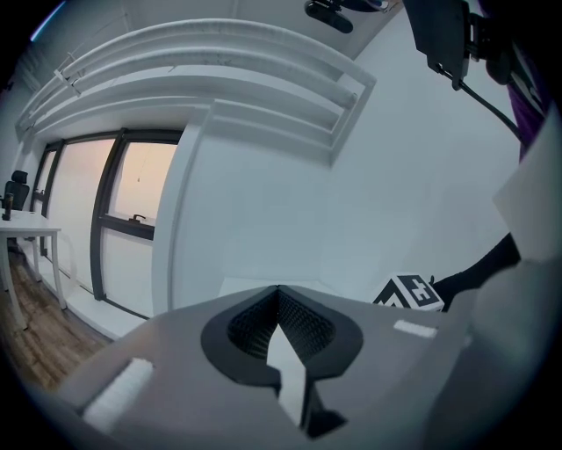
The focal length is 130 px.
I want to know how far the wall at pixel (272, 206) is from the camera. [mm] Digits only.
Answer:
819
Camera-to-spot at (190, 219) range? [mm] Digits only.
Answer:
687
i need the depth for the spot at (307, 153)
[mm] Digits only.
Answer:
900
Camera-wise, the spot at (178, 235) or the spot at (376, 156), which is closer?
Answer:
spot at (376, 156)
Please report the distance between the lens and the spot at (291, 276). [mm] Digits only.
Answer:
844
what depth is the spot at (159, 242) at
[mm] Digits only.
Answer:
592
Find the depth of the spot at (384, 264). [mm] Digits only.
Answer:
459
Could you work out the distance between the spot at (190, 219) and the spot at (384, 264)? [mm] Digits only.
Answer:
1008
